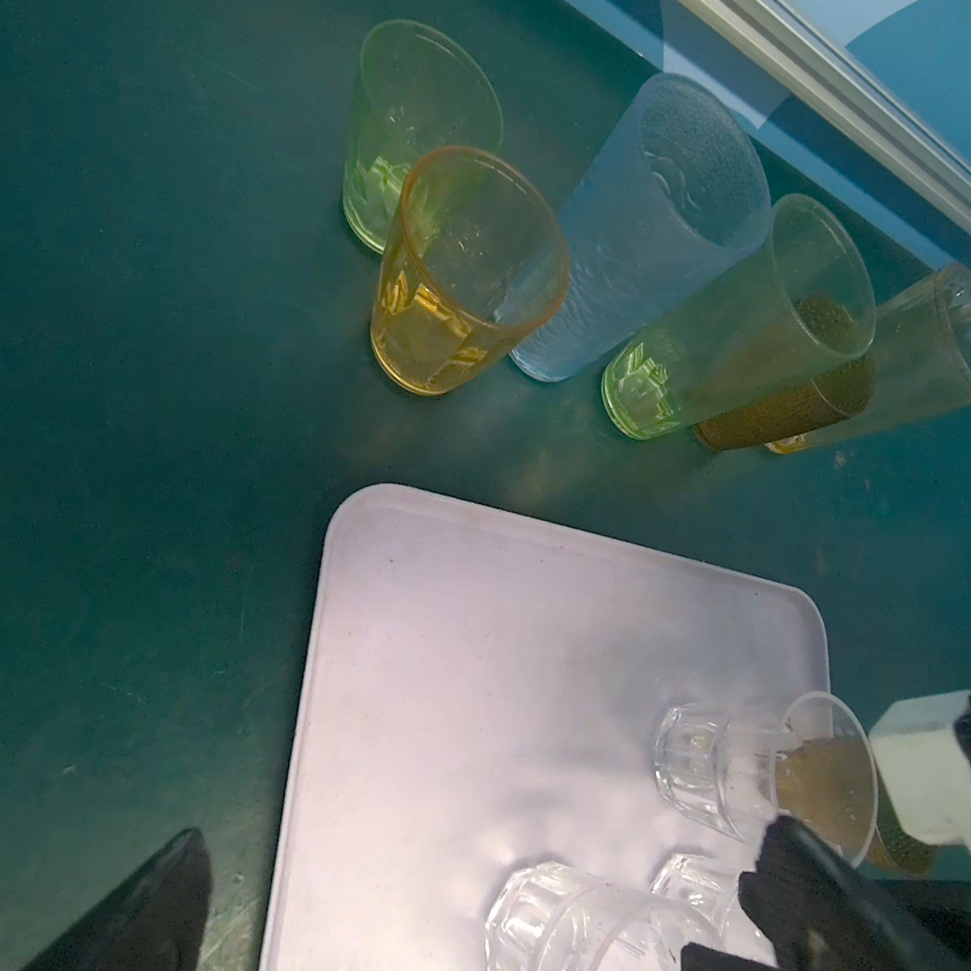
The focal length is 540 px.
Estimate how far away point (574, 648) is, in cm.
32.4
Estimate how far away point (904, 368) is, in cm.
34.6
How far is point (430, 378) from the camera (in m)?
0.29
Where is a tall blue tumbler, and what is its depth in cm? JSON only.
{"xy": [664, 217], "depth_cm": 22.5}
